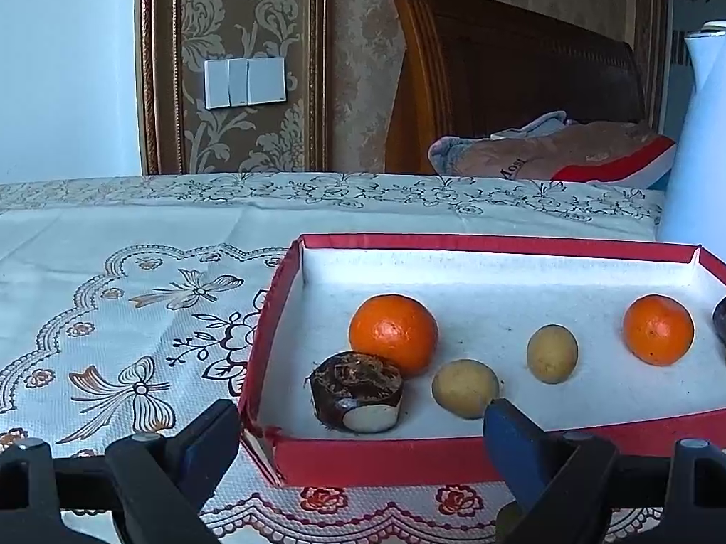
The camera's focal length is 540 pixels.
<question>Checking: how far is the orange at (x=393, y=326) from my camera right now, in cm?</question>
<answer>24.4 cm</answer>
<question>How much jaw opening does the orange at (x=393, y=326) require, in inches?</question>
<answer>1.6 in</answer>
